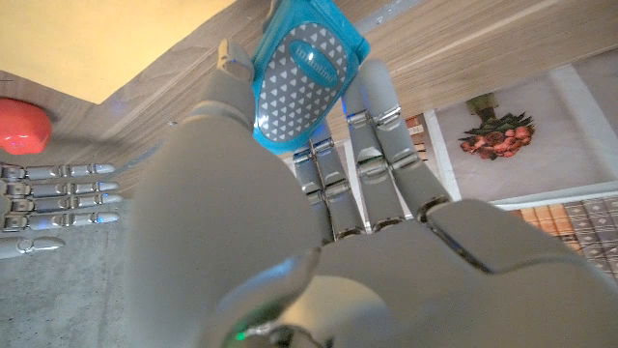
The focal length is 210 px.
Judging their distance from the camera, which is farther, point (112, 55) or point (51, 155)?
point (51, 155)

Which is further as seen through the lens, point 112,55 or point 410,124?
point 410,124

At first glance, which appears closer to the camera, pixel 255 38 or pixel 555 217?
pixel 255 38

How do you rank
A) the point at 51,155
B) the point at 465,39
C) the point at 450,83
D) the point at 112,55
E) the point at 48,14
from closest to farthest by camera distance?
the point at 48,14, the point at 112,55, the point at 465,39, the point at 450,83, the point at 51,155

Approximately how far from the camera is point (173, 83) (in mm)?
270

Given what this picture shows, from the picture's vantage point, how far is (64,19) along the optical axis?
18.1 cm

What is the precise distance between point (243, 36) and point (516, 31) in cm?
31.8

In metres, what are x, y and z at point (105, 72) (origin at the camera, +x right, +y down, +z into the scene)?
(-0.222, -0.109, 0.240)

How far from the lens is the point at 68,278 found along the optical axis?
65.9 centimetres

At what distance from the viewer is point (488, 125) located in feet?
1.202

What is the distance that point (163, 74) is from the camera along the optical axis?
255mm

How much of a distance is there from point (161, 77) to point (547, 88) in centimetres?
55.9

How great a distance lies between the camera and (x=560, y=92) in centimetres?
32.9

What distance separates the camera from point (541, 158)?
1.064ft

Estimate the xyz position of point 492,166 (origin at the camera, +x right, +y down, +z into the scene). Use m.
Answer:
(0.309, -0.019, 0.352)

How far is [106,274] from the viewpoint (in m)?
0.728

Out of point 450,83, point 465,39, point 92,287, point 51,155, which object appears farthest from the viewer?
point 92,287

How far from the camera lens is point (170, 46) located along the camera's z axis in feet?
0.718

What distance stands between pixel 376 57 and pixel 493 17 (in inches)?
4.88

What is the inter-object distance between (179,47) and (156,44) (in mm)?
19

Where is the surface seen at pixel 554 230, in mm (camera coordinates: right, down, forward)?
(351, 66, 302)

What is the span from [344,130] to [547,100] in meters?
0.318

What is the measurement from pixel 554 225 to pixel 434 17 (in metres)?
0.315
